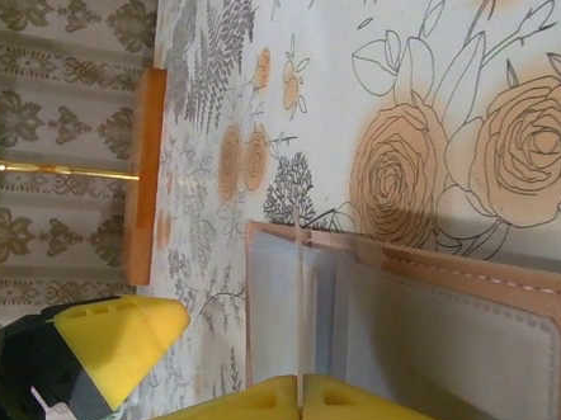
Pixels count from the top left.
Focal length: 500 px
<question>Of pixel <105, 66> and pixel <12, 355>, which sits deeper in the scene?</question>
<answer>pixel <105, 66></answer>
<question>Of the mat at <315, 74> and pixel <50, 282>, which sits deeper in the scene?</question>
<answer>pixel <50, 282></answer>
<question>Of pixel <311, 316> and pixel <534, 335>, which sits deeper in the scene?</question>
<answer>pixel <311, 316></answer>
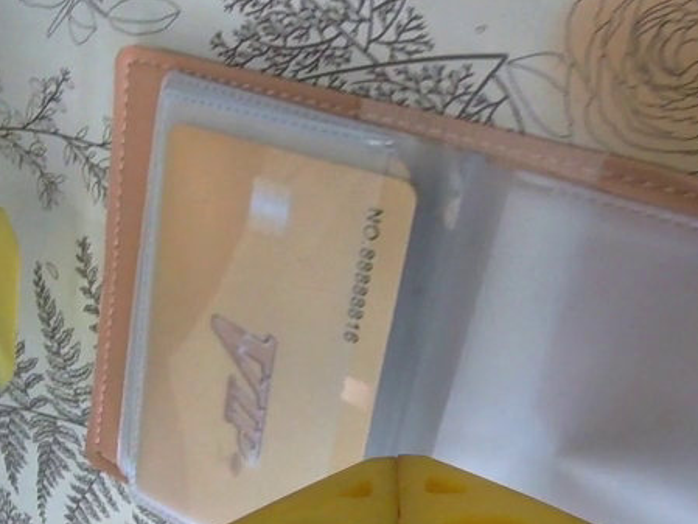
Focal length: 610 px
<question>Of the holder at <664, 364> and pixel <229, 257>, which sits deeper in the scene?</question>
<answer>pixel <229, 257></answer>
<question>Of pixel <170, 185> and pixel <13, 165>, which sits deeper in the scene?</question>
<answer>pixel <13, 165></answer>
<question>Of pixel <518, 510> and pixel <171, 249>, which sits deeper in the scene?</question>
<answer>pixel <171, 249></answer>
